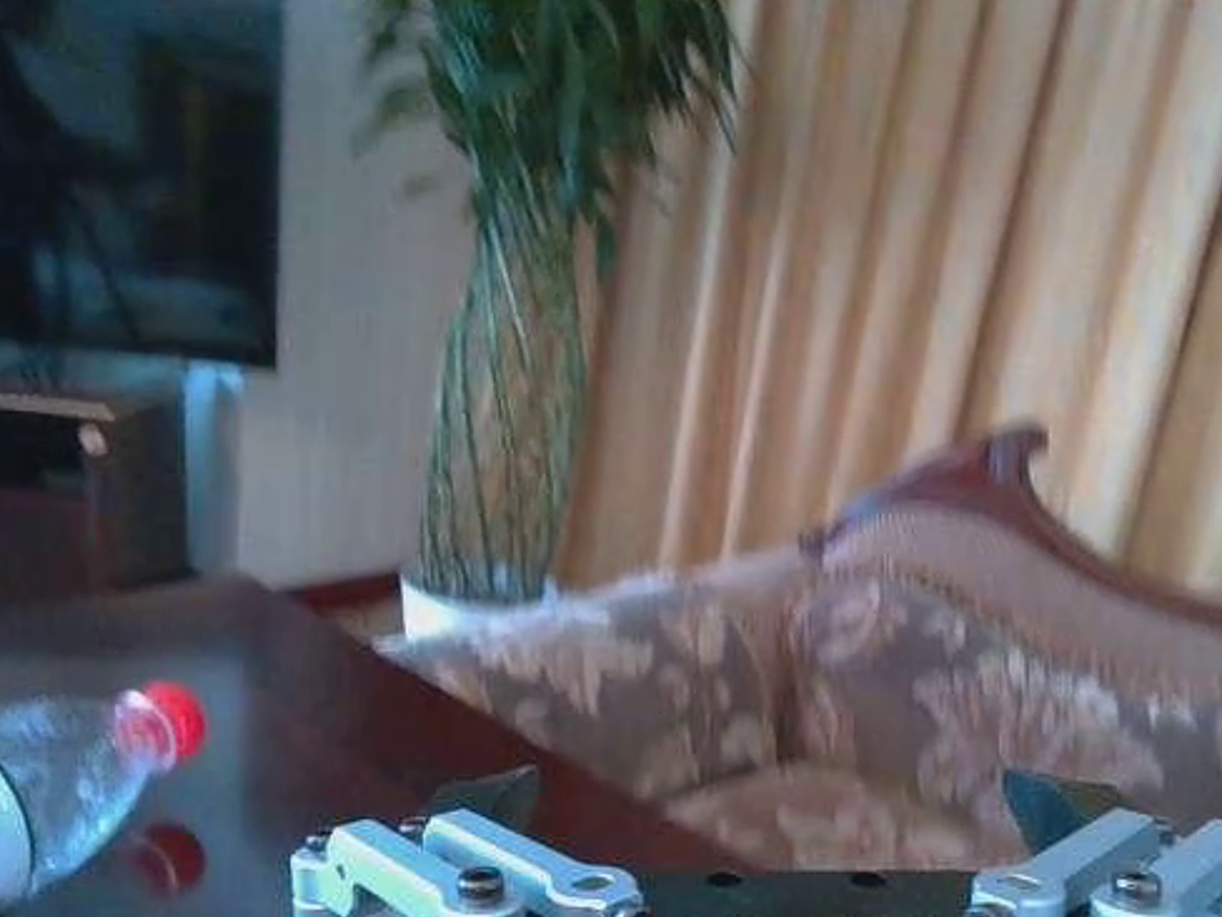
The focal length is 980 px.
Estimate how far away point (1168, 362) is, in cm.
183.0
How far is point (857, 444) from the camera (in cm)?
228.5
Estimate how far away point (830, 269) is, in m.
2.259
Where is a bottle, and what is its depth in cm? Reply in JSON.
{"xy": [38, 777], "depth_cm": 32.2}
